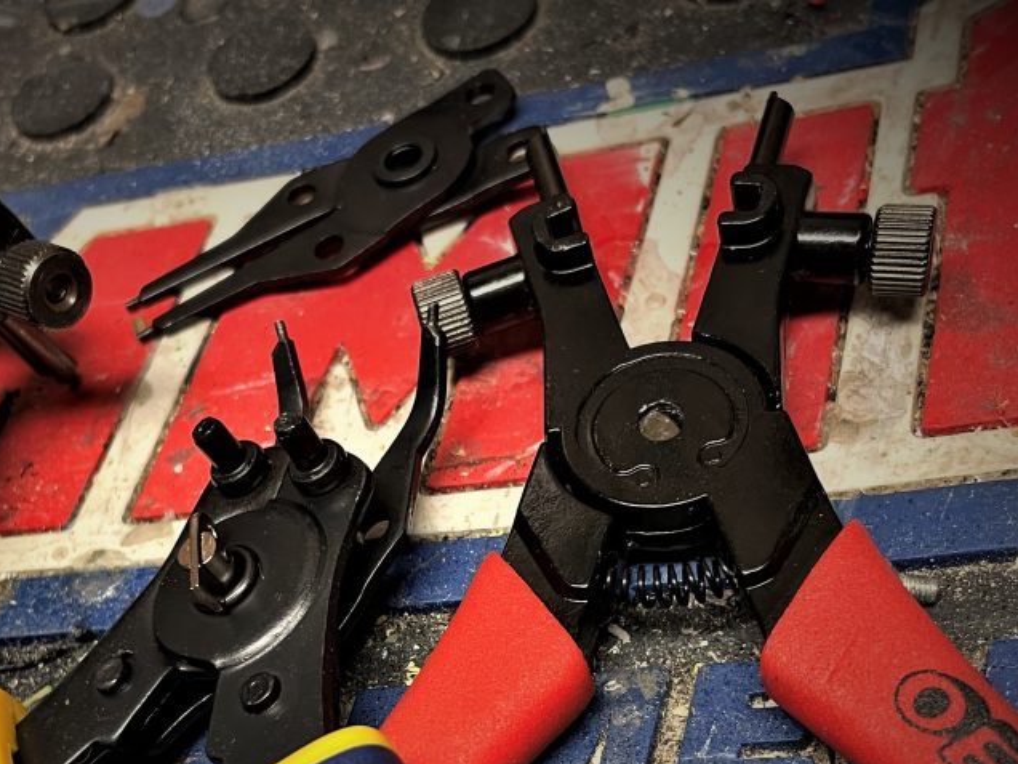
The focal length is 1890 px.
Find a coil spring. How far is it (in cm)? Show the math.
Position in the image: (671, 582)
Edge pixels: (609, 585), (735, 577)
Size in pixels = sqrt((735 - 609)**2 + (585 - 577)**2) = 126 px
Real size ~ 2.1 cm
Depth = focal length * real size / size in pixels = 1890 * 2.1 / 126 = 31.5 cm
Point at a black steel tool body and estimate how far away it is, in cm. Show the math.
Position in the image: (359, 202)
Edge pixels: (143, 330), (513, 103)
Size in pixels = sqrt((513 - 143)**2 + (330 - 103)**2) = 434 px
Real size ~ 9.0 cm
Depth = focal length * real size / size in pixels = 1890 * 9.0 / 434 = 39.2 cm
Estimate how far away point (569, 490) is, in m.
0.304
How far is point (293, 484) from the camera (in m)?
0.317
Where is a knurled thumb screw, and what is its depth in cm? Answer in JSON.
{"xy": [42, 284], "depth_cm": 34.5}
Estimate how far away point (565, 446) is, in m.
0.306
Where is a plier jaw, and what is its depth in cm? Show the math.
Position in the image: (669, 407)
Edge pixels: (589, 647), (772, 96)
Size in pixels = sqrt((772 - 589)**2 + (647 - 96)**2) = 581 px
Real size ~ 9.4 cm
Depth = focal length * real size / size in pixels = 1890 * 9.4 / 581 = 30.6 cm
